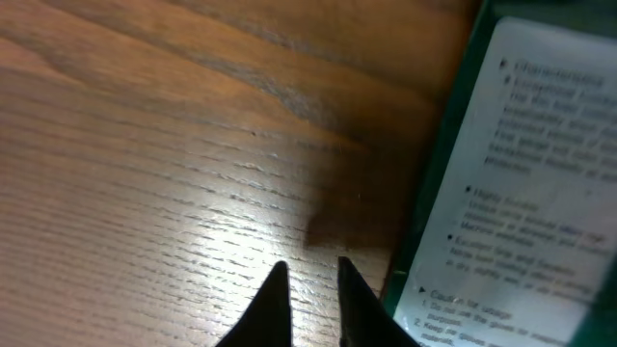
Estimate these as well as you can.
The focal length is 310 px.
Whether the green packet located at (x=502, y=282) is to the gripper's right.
yes
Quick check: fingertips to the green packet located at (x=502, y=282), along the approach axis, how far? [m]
Something like 0.009 m.
